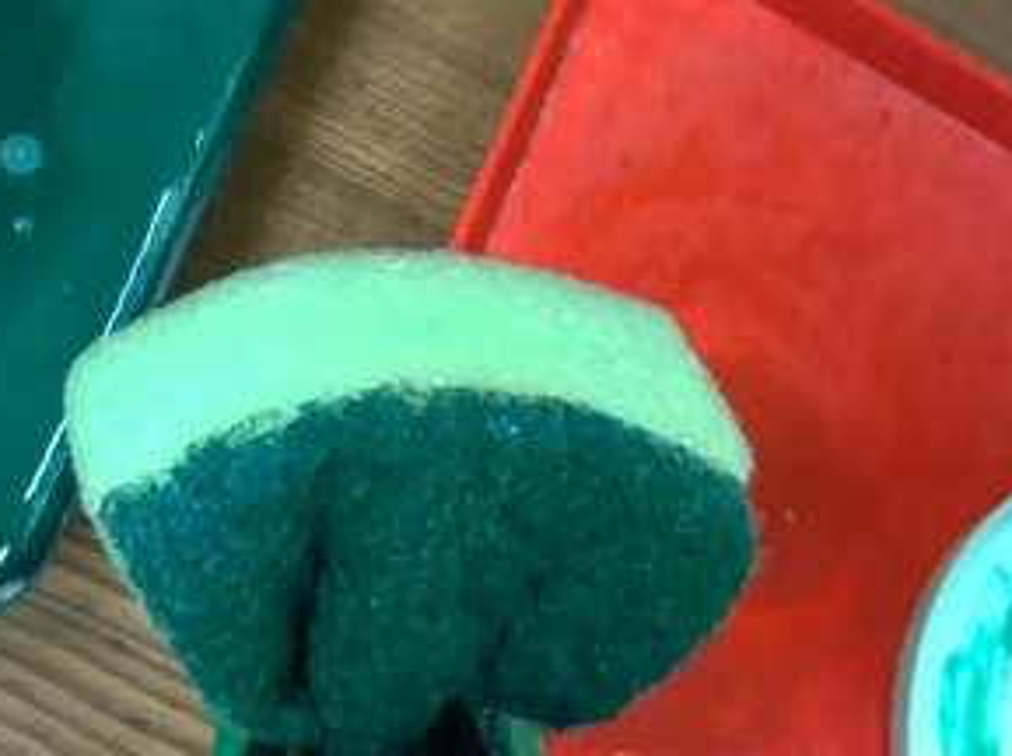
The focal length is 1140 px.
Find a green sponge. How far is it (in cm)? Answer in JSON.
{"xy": [414, 460], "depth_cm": 7.4}
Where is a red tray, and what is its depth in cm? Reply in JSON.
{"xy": [982, 313], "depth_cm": 39.4}
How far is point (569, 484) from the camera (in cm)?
7.8
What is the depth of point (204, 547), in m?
0.07
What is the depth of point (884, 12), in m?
0.39
